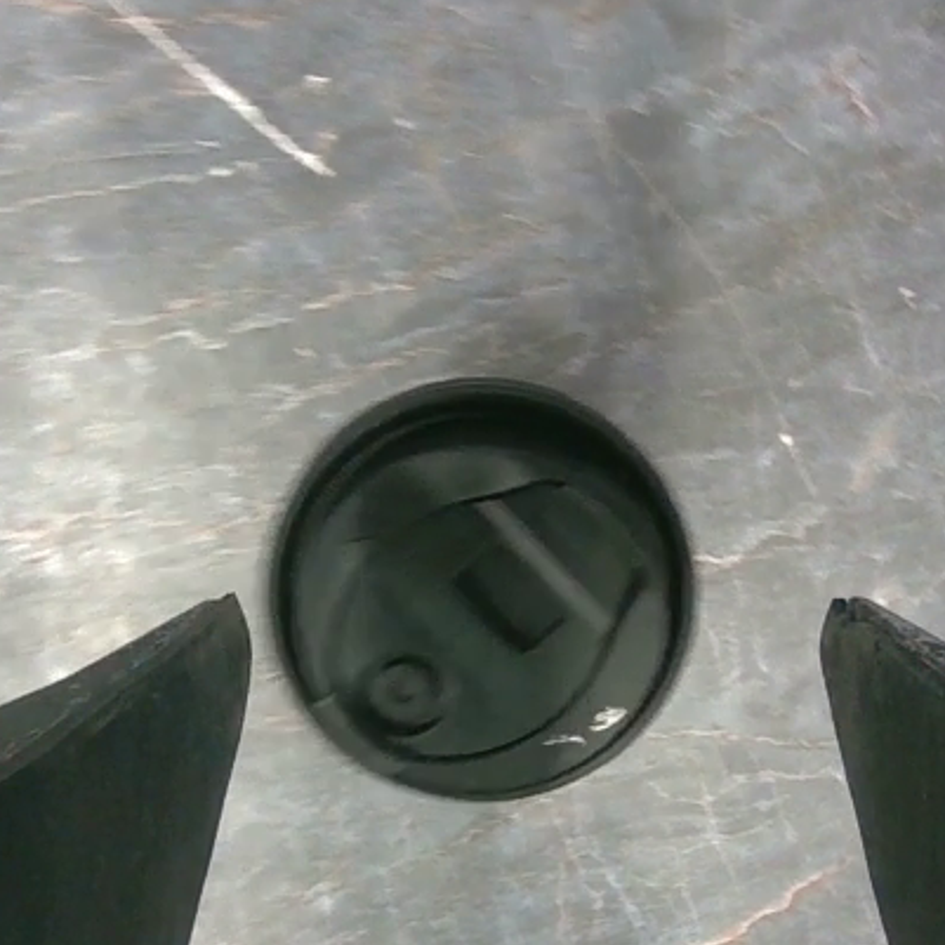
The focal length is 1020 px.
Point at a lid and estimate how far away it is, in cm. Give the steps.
Pixel: (484, 566)
Endpoints: (272, 589), (691, 589)
Apparent size = 691 − 272 = 419 px
Actual size ≈ 8.1 cm
Depth = focal length × actual size / apparent size = 1020 × 8.1 / 419 = 19.7 cm
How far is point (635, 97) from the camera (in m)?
0.275
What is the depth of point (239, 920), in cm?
32.0
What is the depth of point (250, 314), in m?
0.280
